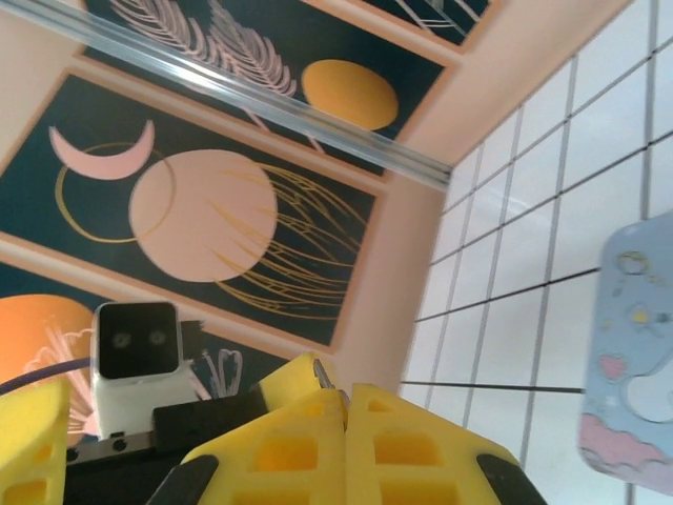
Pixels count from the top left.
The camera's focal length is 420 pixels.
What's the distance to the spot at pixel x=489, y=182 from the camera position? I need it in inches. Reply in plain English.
I'd estimate 23.7 in.
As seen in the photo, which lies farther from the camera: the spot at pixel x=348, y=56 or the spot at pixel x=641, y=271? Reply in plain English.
The spot at pixel x=348, y=56, it's more distant.
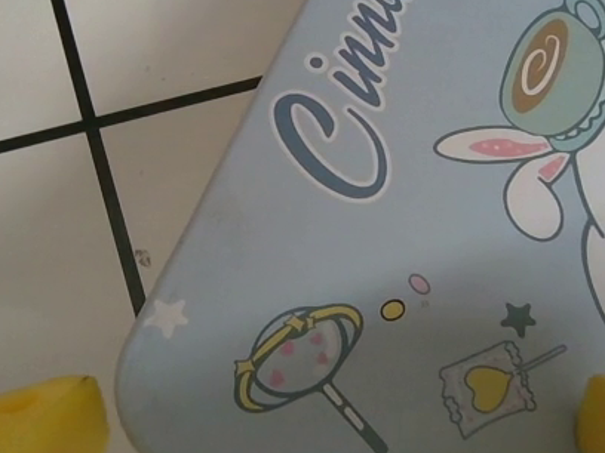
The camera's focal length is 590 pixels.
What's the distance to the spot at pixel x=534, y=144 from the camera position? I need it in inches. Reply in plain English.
I'd estimate 4.1 in.
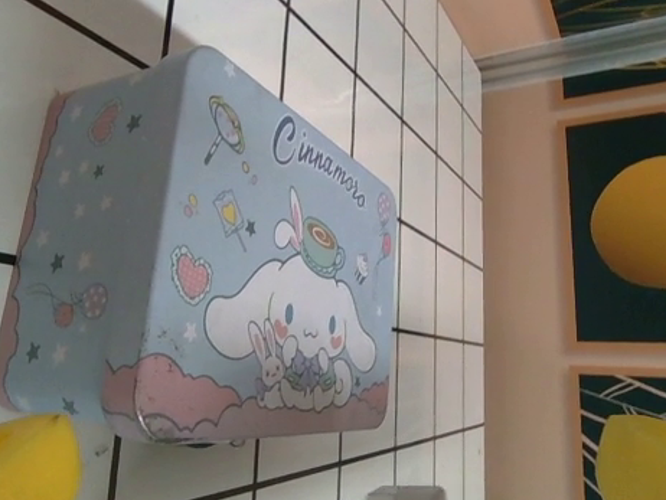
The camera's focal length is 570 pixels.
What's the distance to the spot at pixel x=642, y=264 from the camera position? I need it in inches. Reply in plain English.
I'd estimate 29.1 in.
